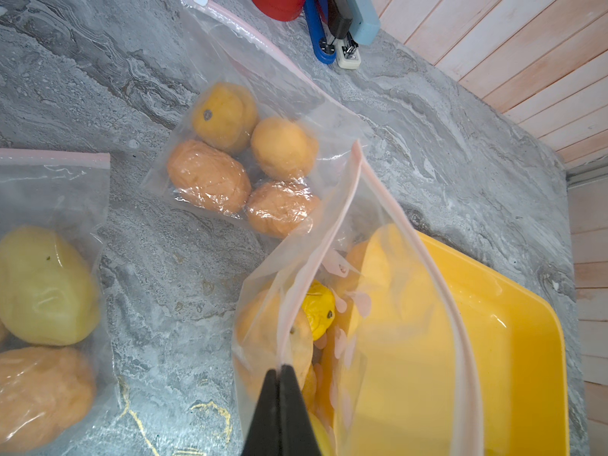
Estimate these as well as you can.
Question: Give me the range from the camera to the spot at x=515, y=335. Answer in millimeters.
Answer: Roughly 432 millimeters.

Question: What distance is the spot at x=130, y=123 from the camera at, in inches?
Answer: Roughly 10.4 inches.

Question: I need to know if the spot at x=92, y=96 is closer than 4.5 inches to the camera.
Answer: No.

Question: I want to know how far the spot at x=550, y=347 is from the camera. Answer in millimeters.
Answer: Roughly 393 millimeters.

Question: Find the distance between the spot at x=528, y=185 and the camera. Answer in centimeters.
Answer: Roughly 58.1 centimeters.

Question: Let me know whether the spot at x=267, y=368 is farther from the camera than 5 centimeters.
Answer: Yes.

